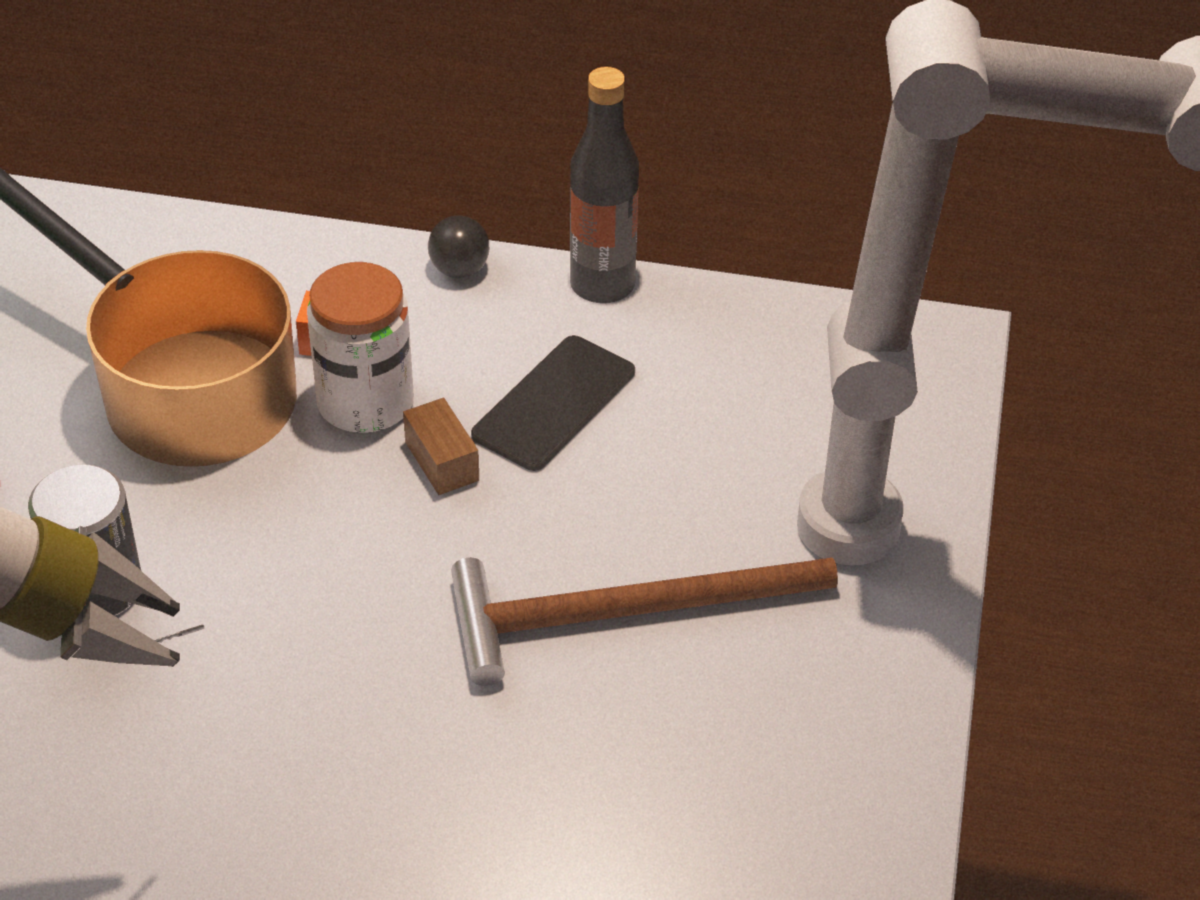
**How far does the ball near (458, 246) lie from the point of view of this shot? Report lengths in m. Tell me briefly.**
2.05 m from the camera.

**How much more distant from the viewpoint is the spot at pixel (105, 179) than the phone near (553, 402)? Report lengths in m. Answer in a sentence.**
It's 1.66 m deeper.

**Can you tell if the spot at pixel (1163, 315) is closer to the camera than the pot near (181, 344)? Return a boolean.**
false

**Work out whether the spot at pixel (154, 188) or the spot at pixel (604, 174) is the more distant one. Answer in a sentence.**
The farther one is the spot at pixel (154, 188).

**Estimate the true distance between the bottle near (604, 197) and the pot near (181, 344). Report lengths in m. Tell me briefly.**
Best guess: 0.40 m.

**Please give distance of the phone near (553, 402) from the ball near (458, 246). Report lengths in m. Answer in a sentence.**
It comes to 0.18 m.

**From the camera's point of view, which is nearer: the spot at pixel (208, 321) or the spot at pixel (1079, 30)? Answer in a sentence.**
The spot at pixel (208, 321) is in front.

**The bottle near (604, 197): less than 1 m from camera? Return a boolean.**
false

